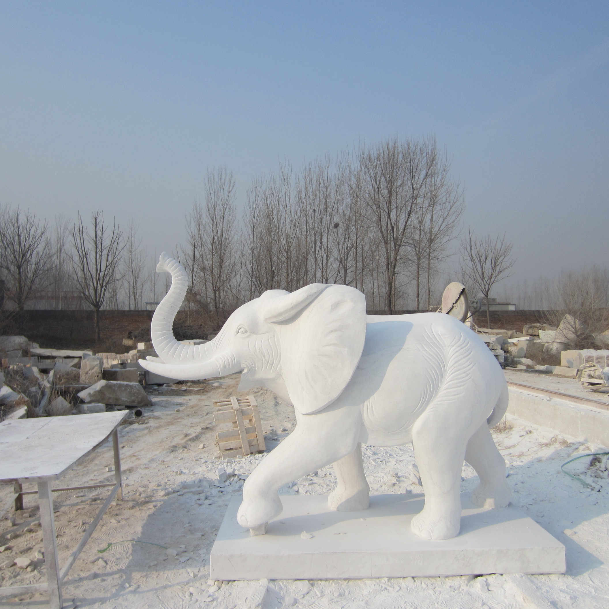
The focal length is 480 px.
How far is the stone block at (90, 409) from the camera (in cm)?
667.6
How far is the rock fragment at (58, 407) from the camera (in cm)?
627.0
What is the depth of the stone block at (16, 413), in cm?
530.5
